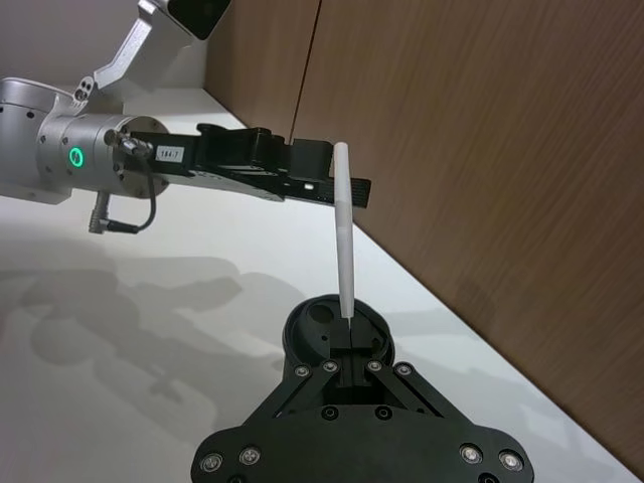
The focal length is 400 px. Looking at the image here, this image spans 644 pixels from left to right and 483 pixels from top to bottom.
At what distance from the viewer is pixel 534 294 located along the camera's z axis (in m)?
0.426

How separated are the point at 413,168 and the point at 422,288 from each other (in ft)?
0.527

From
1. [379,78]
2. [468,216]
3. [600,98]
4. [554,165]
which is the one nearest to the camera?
[600,98]

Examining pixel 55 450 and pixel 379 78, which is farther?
pixel 379 78

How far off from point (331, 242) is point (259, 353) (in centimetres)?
22.3

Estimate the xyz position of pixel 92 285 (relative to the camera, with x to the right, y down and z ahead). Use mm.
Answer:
(-241, 46, 408)

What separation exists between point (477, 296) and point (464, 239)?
0.072 meters

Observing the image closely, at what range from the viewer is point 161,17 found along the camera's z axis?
0.269 metres

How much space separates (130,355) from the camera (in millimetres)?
357

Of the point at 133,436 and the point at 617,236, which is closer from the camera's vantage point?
the point at 133,436

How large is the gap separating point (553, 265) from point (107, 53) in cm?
90.9

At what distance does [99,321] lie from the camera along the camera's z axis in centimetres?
37.6

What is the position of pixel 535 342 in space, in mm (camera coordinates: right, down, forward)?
(236, 113, 437)

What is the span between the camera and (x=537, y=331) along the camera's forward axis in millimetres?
433

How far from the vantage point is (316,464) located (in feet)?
0.320

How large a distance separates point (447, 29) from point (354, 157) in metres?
0.214

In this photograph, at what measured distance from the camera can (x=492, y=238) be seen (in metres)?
0.450

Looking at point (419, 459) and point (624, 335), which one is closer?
point (419, 459)

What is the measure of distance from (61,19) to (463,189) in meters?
0.806

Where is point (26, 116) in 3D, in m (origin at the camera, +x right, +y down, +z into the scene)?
(-0.215, -0.091, 0.284)

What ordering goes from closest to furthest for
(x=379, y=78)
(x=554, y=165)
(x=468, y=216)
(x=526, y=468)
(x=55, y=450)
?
(x=526, y=468)
(x=55, y=450)
(x=554, y=165)
(x=468, y=216)
(x=379, y=78)

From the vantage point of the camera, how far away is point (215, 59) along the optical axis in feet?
2.867

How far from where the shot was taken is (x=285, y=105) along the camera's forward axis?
70.8cm
